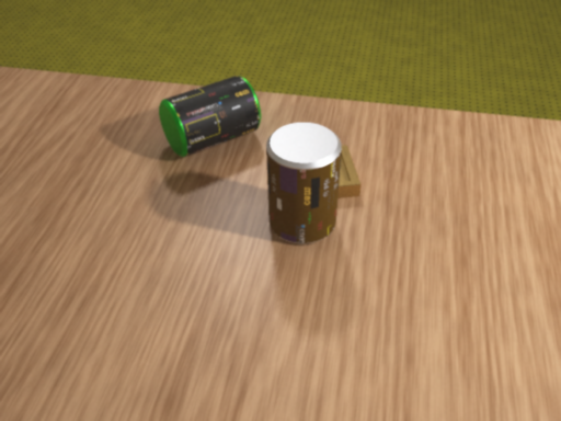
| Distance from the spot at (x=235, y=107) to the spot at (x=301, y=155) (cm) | 18.7 |
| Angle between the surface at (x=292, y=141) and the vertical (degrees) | 90 |
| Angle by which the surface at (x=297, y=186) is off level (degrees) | 90 |
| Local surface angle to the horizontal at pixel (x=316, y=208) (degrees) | 90 |
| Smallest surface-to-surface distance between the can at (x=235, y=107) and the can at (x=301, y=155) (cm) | 11.8 |
